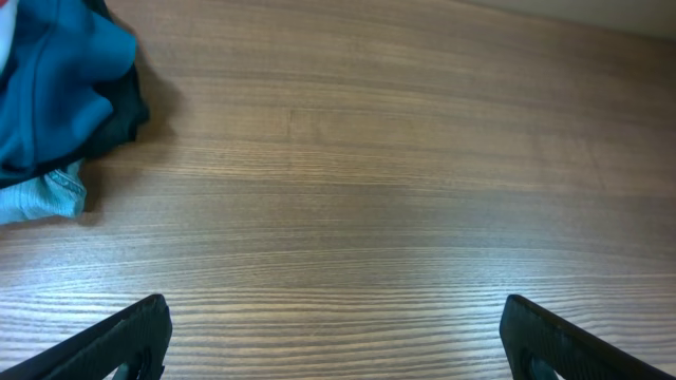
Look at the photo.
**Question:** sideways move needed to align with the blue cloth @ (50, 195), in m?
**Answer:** left 0.248 m

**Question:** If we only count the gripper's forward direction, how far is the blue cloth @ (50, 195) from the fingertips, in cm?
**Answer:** 18.9 cm

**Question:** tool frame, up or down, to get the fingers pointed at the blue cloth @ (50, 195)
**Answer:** down

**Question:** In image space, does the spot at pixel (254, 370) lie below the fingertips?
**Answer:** yes

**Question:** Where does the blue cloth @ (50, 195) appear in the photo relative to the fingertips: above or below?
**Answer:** above

